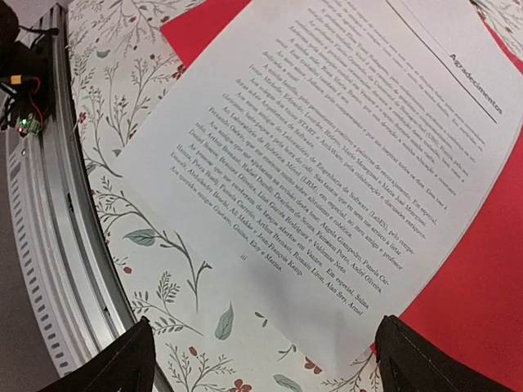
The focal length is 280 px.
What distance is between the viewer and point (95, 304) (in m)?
0.212

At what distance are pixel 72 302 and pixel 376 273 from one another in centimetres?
27.4

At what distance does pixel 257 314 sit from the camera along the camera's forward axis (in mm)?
190

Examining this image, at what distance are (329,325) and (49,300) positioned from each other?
0.278 meters

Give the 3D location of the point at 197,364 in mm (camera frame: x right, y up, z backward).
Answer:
(-52, -134, -188)

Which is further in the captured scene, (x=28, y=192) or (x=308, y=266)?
(x=28, y=192)

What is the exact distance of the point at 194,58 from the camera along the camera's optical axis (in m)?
0.238

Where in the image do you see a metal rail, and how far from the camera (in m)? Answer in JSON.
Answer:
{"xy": [49, 212], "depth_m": 0.242}

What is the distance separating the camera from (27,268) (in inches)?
9.20

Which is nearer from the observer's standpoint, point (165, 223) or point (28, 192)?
point (165, 223)

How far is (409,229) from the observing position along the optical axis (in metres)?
0.181

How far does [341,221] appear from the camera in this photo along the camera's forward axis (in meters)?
0.191

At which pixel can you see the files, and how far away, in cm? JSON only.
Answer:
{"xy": [327, 147], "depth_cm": 20.1}

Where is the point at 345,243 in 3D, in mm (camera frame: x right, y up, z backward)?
(58, -34, -188)

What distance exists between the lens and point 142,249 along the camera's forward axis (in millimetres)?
215

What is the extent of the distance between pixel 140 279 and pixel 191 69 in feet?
0.627

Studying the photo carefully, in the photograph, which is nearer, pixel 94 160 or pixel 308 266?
pixel 308 266

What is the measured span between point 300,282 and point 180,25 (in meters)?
0.280

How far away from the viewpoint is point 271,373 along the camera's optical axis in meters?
0.178
